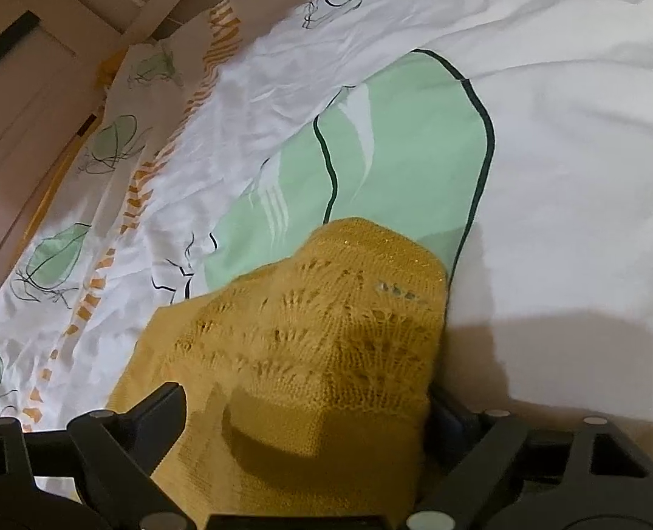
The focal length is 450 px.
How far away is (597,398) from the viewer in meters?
0.093

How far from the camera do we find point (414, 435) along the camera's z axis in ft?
0.368

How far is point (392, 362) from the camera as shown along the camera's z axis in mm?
124

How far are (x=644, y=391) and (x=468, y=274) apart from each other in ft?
0.243

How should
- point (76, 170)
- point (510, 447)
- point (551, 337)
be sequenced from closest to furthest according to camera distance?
1. point (510, 447)
2. point (551, 337)
3. point (76, 170)

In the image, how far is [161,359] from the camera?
0.176m

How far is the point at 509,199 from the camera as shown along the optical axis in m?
0.154

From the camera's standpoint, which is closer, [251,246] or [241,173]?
[251,246]

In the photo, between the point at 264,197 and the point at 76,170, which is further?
the point at 76,170

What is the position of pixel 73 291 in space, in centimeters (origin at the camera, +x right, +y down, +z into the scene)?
(-39.2, 3.8, 62.8)

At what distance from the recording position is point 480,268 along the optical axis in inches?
5.75

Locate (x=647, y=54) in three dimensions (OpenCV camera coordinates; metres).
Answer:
(0.122, -0.081, 0.127)

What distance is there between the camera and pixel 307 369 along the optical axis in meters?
0.120

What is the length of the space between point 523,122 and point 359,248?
0.086 metres

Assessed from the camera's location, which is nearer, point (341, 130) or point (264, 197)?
point (341, 130)

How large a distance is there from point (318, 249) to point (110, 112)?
2.947ft

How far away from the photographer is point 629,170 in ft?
0.386

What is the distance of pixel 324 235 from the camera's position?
0.142 m

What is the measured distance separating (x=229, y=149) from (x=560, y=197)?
0.365m

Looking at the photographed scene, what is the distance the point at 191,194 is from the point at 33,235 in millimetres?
514

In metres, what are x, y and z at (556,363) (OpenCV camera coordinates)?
(0.061, 0.025, 0.107)

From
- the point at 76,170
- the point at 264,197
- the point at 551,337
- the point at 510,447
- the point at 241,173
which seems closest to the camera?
the point at 510,447

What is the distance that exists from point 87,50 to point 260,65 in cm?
84.2
